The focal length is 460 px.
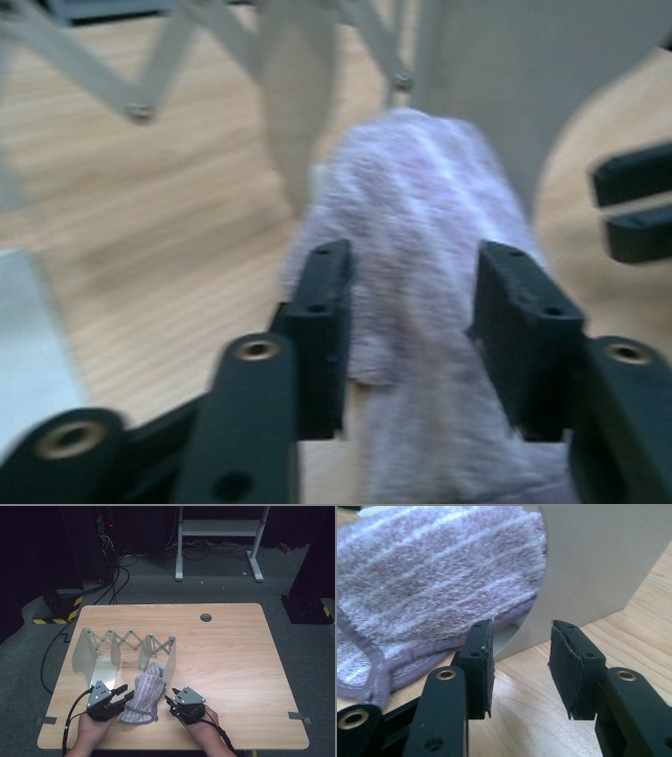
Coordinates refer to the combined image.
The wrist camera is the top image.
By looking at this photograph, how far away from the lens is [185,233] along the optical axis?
232mm

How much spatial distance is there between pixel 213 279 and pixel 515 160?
14.2 centimetres

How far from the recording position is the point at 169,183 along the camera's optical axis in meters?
0.262

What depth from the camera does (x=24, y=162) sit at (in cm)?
27.0

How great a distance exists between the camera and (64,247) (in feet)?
0.730

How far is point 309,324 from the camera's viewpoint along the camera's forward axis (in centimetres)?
7.5

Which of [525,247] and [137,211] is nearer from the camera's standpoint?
[525,247]

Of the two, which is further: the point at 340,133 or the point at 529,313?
the point at 340,133

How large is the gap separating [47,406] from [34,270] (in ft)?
0.240

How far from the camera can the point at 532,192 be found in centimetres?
19.1

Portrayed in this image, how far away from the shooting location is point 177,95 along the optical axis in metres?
0.338

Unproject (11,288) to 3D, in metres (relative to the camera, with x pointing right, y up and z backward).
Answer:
(-0.137, -0.016, -0.203)

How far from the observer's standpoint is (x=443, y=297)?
121 millimetres

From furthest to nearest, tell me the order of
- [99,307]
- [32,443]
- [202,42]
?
[202,42] → [99,307] → [32,443]

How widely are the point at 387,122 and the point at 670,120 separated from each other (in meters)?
0.321

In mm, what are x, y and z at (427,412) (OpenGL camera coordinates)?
(25, -43, -121)

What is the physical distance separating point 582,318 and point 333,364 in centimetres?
4.1
